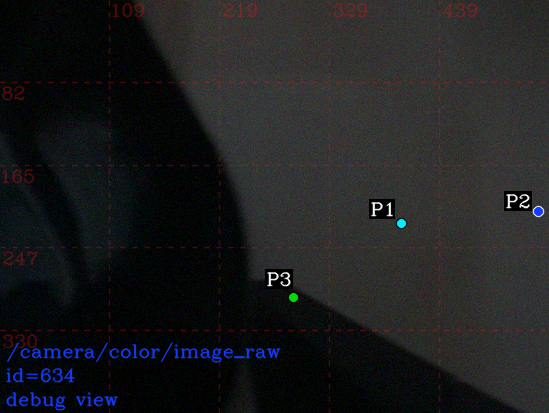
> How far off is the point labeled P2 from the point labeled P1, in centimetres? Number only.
2.1
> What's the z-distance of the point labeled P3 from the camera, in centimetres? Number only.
10.4
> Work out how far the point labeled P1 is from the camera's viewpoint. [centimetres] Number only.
12.6
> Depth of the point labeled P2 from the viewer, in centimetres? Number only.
13.1
